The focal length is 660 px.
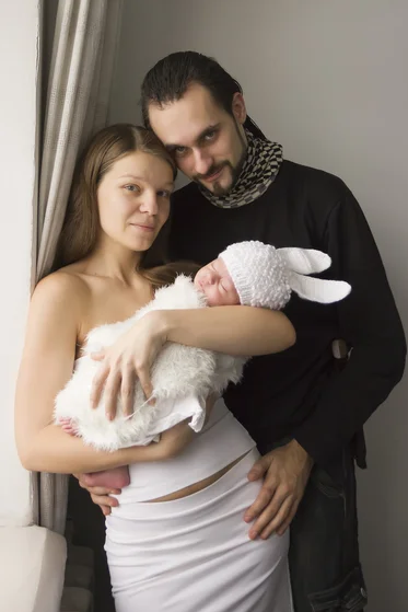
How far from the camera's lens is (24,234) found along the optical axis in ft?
4.94

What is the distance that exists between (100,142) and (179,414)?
0.70 meters

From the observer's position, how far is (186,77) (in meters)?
1.70

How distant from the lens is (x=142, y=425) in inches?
51.8

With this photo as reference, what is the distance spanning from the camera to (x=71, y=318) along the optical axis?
4.81ft

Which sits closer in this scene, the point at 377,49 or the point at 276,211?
the point at 276,211

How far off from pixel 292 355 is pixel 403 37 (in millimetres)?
1172

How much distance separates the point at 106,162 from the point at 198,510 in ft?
2.72

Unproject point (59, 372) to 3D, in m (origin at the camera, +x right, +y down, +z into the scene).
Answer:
(-0.31, 0.14, 1.42)

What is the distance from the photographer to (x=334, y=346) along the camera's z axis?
5.93ft

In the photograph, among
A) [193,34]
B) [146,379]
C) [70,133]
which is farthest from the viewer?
[193,34]

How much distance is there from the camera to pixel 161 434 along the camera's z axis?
1.38 metres

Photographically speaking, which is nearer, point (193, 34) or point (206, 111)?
point (206, 111)

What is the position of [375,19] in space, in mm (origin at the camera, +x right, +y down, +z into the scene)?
(562, -938, 2173)

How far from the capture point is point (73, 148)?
5.11ft

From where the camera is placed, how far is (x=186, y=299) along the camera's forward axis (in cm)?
146

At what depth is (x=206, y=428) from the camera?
1507mm

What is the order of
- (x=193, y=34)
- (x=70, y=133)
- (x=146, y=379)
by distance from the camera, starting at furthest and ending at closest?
1. (x=193, y=34)
2. (x=70, y=133)
3. (x=146, y=379)

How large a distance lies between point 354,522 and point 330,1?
1606 millimetres

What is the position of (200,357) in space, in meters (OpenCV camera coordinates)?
(-0.01, 0.11, 1.38)

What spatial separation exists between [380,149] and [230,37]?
616 mm

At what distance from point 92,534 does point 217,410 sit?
86 cm

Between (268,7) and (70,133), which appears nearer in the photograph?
(70,133)
